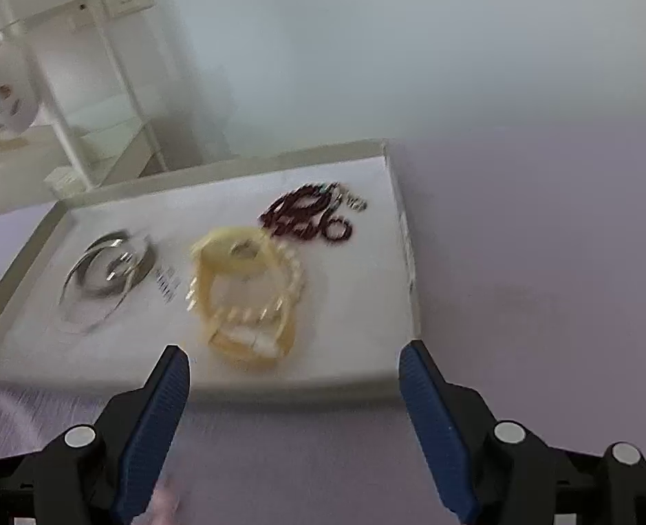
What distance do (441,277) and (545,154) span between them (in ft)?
0.511

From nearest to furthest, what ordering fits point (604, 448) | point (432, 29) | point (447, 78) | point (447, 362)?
point (604, 448) < point (447, 362) < point (432, 29) < point (447, 78)

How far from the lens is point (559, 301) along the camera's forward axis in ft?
0.654

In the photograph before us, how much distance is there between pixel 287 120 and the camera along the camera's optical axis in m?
0.701

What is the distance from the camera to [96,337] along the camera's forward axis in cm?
24.0

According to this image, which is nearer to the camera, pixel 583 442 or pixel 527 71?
pixel 583 442

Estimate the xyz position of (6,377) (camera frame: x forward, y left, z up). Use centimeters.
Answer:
(20.1, 19.3, -7.4)

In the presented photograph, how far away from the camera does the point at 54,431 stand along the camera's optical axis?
0.192 meters

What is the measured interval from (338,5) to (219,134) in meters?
0.315

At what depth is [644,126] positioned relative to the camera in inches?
11.70

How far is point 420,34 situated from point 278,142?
0.312 metres

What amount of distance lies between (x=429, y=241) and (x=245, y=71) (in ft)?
1.738

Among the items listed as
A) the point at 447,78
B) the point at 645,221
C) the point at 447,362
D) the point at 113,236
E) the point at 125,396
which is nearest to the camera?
the point at 125,396

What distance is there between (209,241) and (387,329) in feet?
0.353

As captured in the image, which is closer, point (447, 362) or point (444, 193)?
point (447, 362)

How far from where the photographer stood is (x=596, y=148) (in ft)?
0.942

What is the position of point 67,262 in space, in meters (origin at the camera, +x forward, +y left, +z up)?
(0.303, 0.210, -0.002)

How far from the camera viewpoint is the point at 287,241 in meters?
0.271

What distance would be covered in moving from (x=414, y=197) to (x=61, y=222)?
0.307m

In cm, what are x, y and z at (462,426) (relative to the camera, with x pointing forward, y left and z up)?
(8.1, -3.0, -3.4)

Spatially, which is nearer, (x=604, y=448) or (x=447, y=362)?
(x=604, y=448)

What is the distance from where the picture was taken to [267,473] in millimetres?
166

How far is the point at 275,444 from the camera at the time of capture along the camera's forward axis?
17.6 cm
